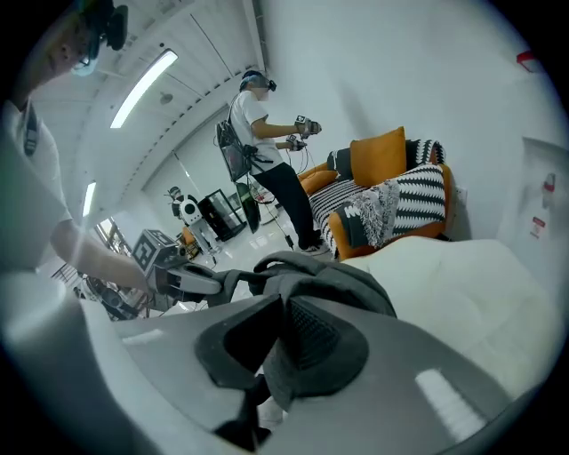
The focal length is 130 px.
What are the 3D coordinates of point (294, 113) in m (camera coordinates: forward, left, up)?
(2.057, -0.195, 2.165)

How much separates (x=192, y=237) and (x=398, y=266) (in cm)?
368.8

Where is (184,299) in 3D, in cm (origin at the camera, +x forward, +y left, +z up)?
(21.2, 20.0, -14.4)

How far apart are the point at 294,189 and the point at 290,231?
926 mm

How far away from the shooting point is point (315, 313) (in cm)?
7.8

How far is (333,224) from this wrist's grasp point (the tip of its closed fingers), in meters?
0.44

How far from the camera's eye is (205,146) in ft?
8.01

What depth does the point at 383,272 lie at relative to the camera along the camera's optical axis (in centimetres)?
35.0

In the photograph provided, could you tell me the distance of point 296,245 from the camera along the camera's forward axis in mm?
1472

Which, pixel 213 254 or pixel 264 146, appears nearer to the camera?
pixel 264 146

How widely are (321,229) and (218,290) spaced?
761mm

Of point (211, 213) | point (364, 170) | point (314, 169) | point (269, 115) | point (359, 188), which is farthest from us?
point (211, 213)

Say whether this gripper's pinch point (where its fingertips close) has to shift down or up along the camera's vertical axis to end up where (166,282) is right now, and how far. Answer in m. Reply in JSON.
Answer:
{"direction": "down", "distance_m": 0.047}

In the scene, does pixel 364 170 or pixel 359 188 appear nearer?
pixel 364 170

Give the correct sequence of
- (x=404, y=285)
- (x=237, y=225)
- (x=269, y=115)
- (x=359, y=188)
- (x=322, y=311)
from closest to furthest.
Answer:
(x=322, y=311), (x=404, y=285), (x=359, y=188), (x=269, y=115), (x=237, y=225)

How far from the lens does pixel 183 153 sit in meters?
2.46

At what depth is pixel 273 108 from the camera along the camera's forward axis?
205.3cm

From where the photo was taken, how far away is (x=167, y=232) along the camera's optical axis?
335.4cm

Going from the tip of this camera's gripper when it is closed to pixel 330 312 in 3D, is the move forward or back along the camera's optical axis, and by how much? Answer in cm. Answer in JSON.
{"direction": "back", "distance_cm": 3.1}

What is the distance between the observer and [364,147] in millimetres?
723

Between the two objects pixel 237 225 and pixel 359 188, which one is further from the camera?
pixel 237 225

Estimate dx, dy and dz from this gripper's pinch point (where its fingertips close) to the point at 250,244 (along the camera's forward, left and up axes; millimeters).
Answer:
(2003, 544, -219)

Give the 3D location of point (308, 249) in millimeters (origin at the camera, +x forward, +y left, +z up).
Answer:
(1254, -235, -203)

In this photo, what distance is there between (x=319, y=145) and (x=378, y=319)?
2.40 metres

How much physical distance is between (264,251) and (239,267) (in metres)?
0.40

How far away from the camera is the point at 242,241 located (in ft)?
7.95

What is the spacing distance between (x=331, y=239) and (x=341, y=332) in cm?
68.5
